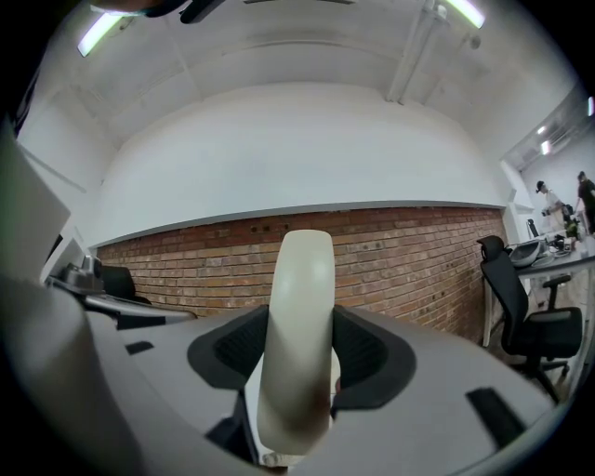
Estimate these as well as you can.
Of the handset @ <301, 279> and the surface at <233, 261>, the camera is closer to the handset @ <301, 279>.
